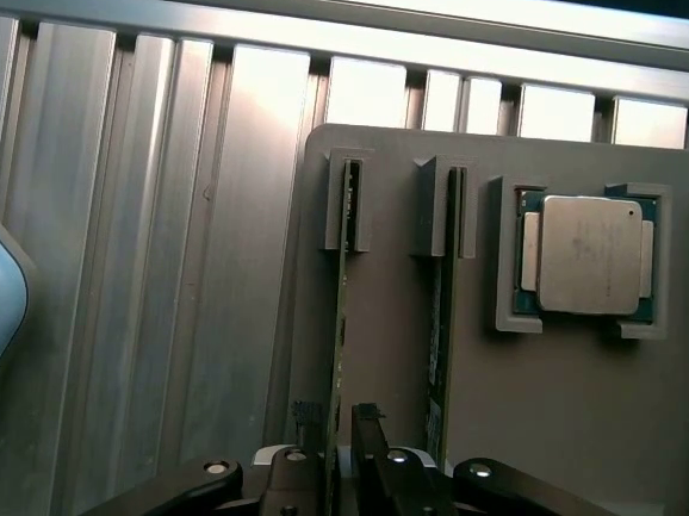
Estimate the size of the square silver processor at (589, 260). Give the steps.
Physical size ≈ 4.3 cm
Edges: (587, 314), (592, 198)
Size in pixels = sqrt((592 - 587)^2 + (314 - 198)^2) = 116 px
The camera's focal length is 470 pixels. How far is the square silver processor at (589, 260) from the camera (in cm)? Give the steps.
Distance = focal length * physical size / size in pixels = 470 * 4.3 / 116 = 17.4 cm
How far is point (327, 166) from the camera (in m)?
0.184
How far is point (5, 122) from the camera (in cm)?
18.9
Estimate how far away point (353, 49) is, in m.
0.194
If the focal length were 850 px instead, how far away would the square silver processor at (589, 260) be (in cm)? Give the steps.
Distance = focal length * physical size / size in pixels = 850 * 4.3 / 116 = 31.5 cm
